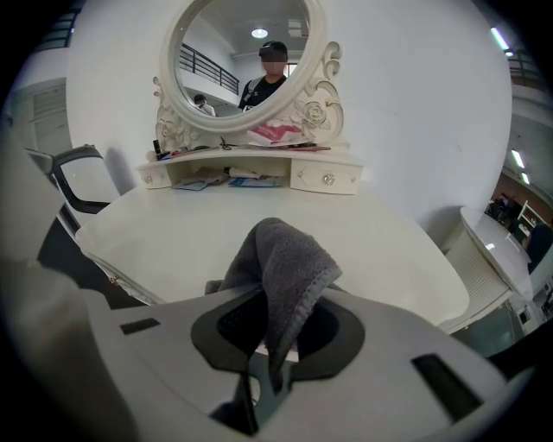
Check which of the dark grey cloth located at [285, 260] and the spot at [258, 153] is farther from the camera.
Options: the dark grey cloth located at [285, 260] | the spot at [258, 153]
the spot at [258, 153]
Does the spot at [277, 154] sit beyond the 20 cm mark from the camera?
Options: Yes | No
Yes
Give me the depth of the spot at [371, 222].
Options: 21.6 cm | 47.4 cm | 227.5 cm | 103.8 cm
21.6 cm
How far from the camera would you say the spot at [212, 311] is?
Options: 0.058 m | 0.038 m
0.058 m
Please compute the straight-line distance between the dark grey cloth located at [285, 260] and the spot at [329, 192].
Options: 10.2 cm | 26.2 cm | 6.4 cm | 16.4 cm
26.2 cm
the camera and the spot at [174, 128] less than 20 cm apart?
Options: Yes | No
No
